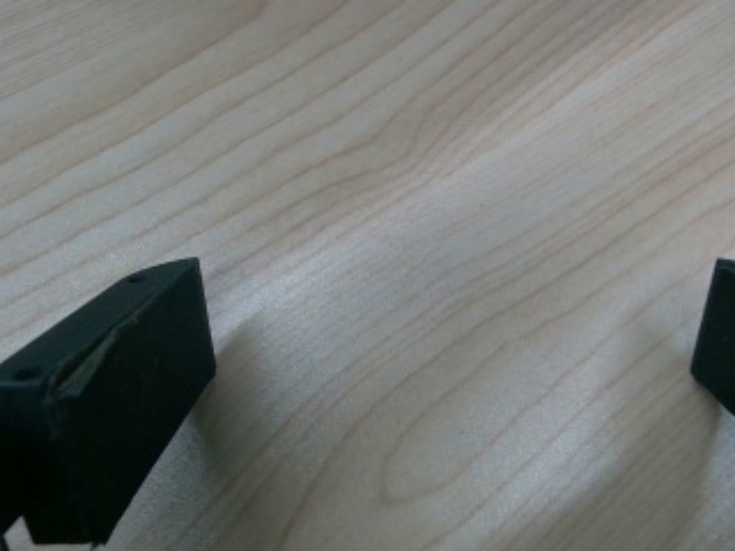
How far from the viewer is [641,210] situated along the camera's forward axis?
0.10 meters

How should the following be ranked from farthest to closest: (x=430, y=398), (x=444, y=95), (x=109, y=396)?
(x=444, y=95) → (x=430, y=398) → (x=109, y=396)

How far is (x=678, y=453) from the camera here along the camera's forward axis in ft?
0.26

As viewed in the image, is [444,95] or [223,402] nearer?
[223,402]

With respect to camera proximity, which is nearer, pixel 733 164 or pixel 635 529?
pixel 635 529

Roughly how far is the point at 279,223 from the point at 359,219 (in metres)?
0.02

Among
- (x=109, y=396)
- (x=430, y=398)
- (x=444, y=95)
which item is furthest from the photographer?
(x=444, y=95)

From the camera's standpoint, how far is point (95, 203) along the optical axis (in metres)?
0.10

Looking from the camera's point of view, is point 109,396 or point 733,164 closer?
point 109,396

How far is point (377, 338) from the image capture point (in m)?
0.09

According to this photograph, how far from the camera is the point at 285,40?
0.395 feet

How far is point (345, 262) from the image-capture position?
9.6cm

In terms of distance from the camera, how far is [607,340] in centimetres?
8.6

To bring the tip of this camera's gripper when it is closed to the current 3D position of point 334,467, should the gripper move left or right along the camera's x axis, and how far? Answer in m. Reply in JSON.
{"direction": "left", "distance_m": 0.025}

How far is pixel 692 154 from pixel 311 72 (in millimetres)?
86

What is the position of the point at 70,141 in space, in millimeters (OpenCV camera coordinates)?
(-63, -29, 112)

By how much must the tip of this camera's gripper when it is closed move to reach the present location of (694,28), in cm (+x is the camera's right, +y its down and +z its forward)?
(6.1, -6.8, 0.3)

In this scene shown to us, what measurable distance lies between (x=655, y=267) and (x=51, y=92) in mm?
134

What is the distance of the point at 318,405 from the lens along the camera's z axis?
0.09 metres

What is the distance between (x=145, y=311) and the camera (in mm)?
69

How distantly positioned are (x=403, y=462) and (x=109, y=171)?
83mm

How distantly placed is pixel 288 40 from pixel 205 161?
1.49 inches

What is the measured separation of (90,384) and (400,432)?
0.151 feet

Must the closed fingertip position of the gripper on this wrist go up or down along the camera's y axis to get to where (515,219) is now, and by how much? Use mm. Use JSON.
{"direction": "up", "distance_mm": 19}

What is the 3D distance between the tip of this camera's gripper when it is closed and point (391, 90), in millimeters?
51

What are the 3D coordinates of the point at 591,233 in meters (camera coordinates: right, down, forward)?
(0.044, -0.008, 0.095)

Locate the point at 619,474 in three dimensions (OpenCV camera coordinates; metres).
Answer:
(0.041, 0.032, 0.077)
